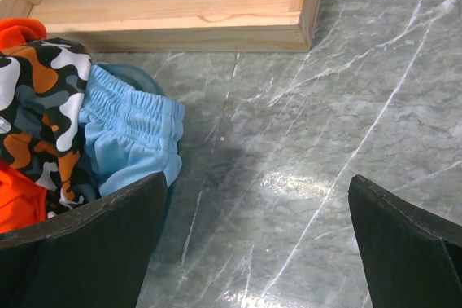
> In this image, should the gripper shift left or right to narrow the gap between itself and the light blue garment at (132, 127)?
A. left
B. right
A
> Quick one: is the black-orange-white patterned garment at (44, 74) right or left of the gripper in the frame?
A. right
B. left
B
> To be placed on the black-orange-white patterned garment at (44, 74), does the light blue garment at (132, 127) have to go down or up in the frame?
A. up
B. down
A
